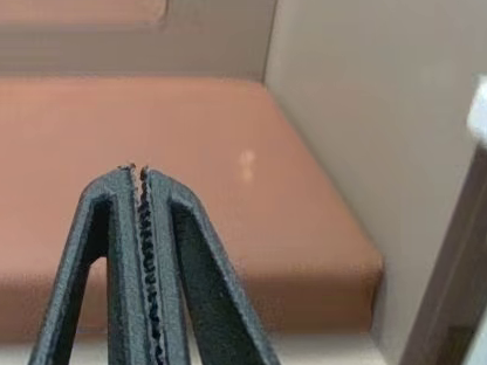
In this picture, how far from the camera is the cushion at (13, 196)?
~761mm
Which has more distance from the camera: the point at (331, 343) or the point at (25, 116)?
the point at (25, 116)
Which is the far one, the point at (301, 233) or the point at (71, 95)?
the point at (71, 95)
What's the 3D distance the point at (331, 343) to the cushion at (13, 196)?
~356mm
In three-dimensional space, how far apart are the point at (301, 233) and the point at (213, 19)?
~411mm
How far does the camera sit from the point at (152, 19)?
~1045mm
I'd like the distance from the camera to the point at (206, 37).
~1082mm
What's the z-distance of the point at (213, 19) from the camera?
~1073mm
